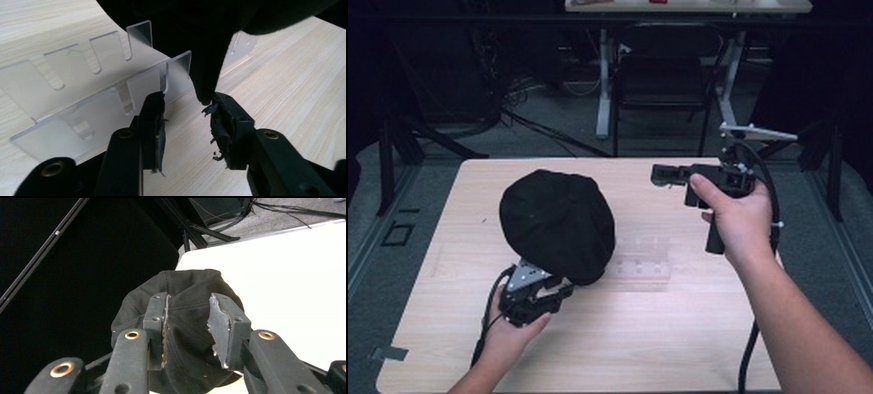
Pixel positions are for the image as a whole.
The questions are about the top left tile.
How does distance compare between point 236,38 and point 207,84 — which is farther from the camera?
point 236,38

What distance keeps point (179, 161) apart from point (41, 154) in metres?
0.112

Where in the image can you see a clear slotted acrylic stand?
[82, 101]

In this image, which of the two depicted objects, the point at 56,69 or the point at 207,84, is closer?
the point at 207,84

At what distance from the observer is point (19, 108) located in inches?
7.89

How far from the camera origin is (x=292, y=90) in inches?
9.76

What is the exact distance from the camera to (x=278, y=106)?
0.226 metres

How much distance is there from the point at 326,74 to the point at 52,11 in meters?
0.482

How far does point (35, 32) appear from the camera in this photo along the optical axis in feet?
0.908

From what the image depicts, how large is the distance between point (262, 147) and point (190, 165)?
0.114 metres

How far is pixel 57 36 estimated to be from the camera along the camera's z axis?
277 mm

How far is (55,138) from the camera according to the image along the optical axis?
3.65 inches

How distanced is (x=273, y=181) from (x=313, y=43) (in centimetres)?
39.7

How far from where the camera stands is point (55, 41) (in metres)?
0.267

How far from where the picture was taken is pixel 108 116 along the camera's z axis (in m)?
0.122

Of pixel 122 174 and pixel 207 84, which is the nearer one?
pixel 122 174

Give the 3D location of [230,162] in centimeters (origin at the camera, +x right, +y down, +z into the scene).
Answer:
(2.8, 3.0, 8.3)

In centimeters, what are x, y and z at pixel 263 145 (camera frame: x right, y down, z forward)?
(3.4, 1.8, 6.6)
